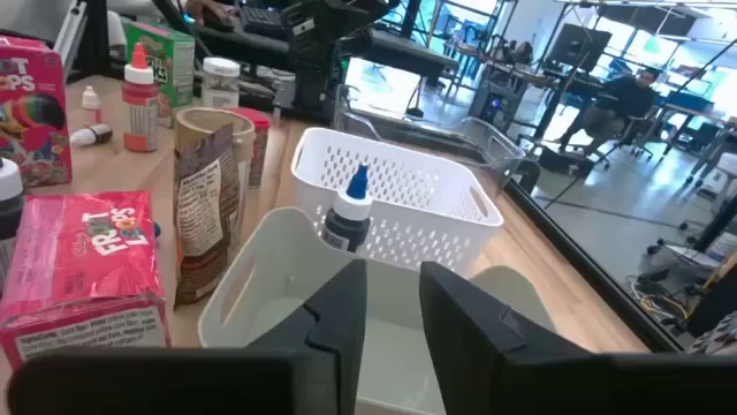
Q1. What's the depth of point 548,57 in this frame?
a. 4.2 metres
b. 6.1 metres
c. 8.9 metres
A1. a

Q2. How far does the camera sit from point 487,89?
a. 4.7 metres
b. 18.1 metres
c. 9.2 metres
d. 35.3 metres
A2. a

Q3. At what distance from the camera does point 266,211 appear?
a. 0.4 metres
b. 0.1 metres
c. 0.2 metres
d. 0.7 metres
A3. a

Q4. In terms of depth, which comes first from the camera: point 173,247 or point 678,205?
a. point 678,205
b. point 173,247
A4. b

Q5. What's the distance to point 683,128 from the camera position?
a. 5.7 metres
b. 4.1 metres
A5. b

Q6. Point 62,355: more than 0.05 metres from the lens or not?
a. Yes
b. No
A6. b

